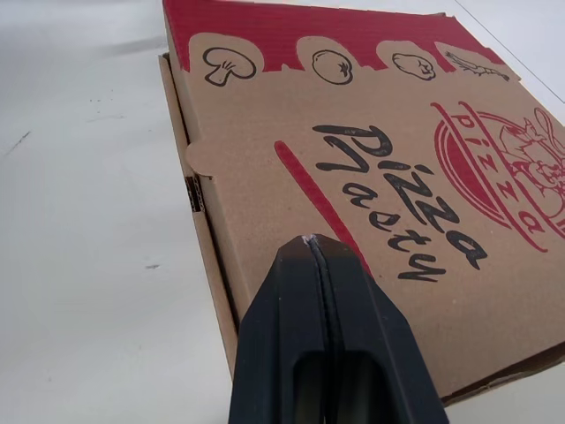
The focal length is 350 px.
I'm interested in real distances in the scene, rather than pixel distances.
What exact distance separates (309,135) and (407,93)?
0.061m

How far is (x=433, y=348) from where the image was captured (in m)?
0.102

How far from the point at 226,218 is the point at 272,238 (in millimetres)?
16

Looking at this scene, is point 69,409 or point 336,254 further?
point 69,409

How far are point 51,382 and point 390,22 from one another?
243mm

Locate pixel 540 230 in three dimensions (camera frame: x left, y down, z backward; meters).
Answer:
(-0.103, 0.007, -0.137)

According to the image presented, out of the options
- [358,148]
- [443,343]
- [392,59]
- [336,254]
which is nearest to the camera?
[336,254]

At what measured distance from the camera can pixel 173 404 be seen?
14.5cm

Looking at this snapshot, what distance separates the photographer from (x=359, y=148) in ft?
0.442

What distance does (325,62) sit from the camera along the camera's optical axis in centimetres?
15.7

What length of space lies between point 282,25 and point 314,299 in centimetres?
14.4

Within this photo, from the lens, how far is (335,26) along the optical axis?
0.174m

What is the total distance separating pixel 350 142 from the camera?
0.444 ft

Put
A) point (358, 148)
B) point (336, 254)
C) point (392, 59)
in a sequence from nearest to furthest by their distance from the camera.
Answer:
point (336, 254) → point (358, 148) → point (392, 59)

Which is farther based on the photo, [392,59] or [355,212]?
[392,59]

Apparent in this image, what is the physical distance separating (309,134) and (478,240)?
0.244 ft

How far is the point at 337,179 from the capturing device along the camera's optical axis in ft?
0.411

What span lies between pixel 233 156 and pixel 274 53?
0.061 meters

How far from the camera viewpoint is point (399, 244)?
4.62 inches

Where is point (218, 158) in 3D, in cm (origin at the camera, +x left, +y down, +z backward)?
(2.3, -1.9, -12.0)

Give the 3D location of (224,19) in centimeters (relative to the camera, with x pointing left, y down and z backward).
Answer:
(2.7, -8.7, -15.6)

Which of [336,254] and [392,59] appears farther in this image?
[392,59]

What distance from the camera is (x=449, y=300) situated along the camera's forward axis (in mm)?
111
